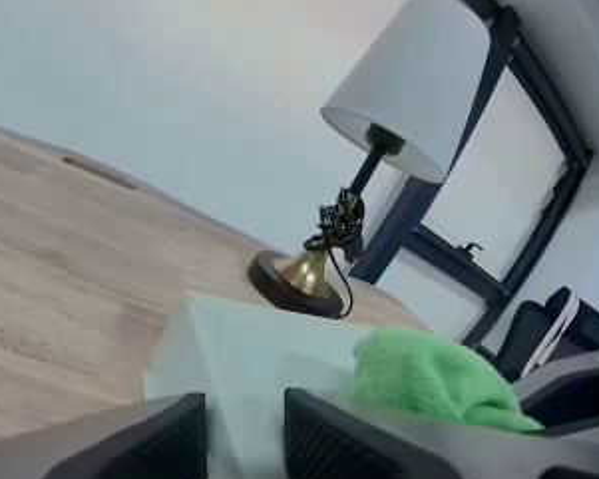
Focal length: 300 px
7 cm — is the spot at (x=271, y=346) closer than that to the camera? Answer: No.
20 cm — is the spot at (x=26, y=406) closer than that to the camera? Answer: Yes.
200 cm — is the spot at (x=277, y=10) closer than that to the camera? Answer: Yes.
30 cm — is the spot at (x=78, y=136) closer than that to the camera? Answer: No.
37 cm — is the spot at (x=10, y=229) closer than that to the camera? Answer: Yes.
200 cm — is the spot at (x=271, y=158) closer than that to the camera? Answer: Yes.
